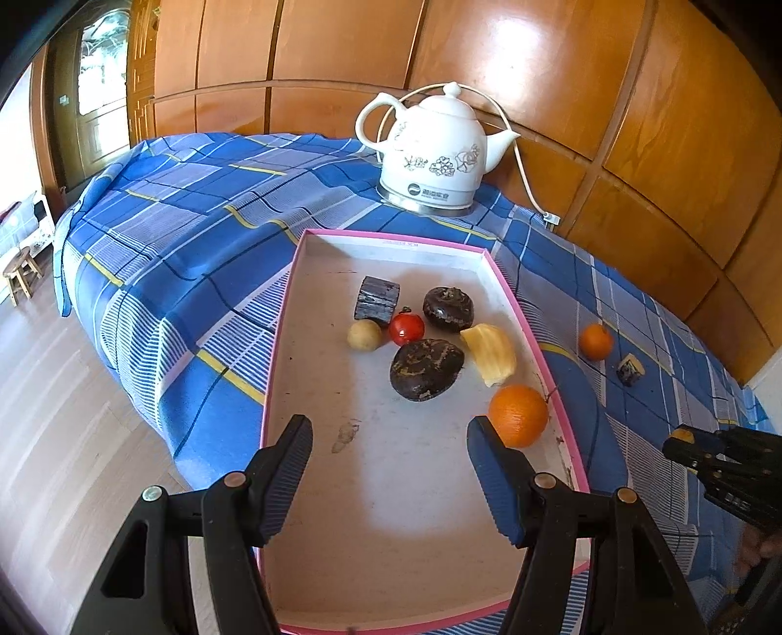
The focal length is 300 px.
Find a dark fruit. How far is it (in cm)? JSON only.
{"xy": [424, 367], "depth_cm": 17.5}
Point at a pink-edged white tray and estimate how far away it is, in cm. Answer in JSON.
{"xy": [389, 541], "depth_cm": 13.8}
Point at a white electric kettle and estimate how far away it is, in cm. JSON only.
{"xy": [438, 153], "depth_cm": 32.8}
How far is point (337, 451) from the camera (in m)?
0.17
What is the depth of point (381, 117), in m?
0.50
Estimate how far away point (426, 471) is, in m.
0.17
